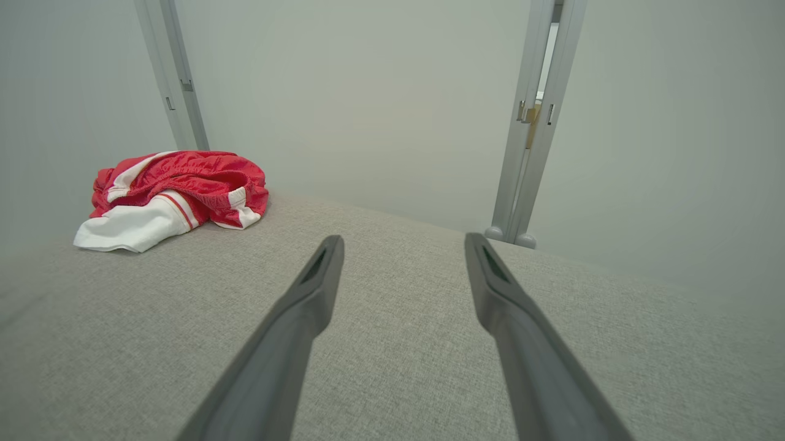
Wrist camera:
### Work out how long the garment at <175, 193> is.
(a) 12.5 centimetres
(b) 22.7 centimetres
b

